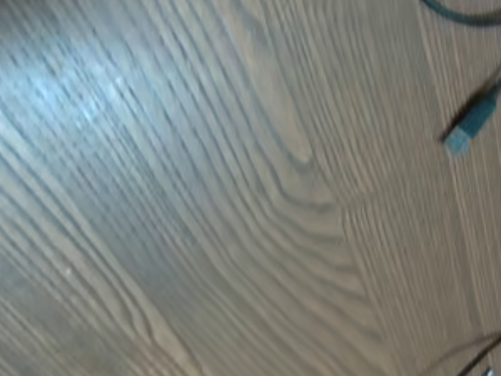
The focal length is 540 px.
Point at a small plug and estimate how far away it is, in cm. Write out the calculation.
Location: (478, 109)
Edge pixels: (449, 149), (491, 91)
Size in pixels = sqrt((491 - 449)^2 + (149 - 91)^2) = 72 px
Actual size: about 4.4 cm
Distance from the camera = focal length * actual size / size in pixels = 540 * 4.4 / 72 = 33.0 cm
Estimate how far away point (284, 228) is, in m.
0.322
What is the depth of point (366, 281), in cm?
38.0
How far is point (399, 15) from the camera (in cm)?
29.0
